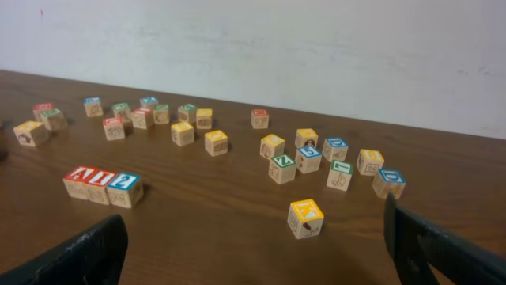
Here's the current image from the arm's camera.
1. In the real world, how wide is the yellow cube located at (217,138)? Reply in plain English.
I'd say 3.7 cm.
